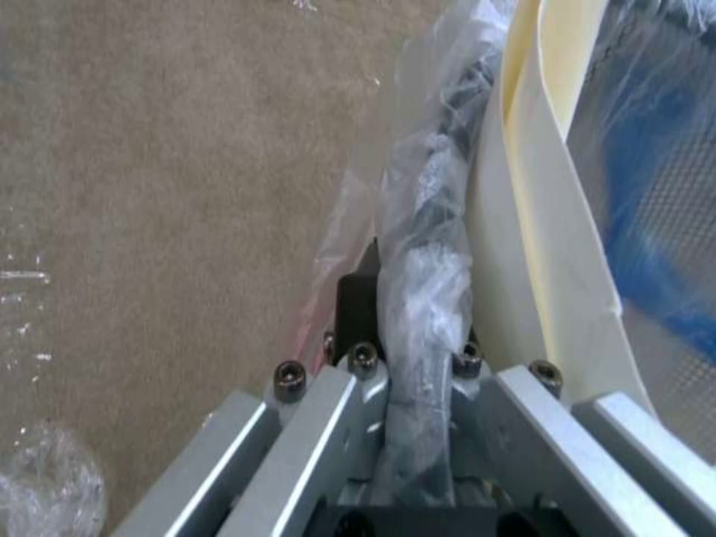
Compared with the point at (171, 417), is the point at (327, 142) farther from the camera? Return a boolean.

true

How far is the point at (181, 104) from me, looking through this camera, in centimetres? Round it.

54

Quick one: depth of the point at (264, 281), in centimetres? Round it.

50

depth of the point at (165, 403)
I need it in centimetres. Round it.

41

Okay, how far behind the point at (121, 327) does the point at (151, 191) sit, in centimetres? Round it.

7

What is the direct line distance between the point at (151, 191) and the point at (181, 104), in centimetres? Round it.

12

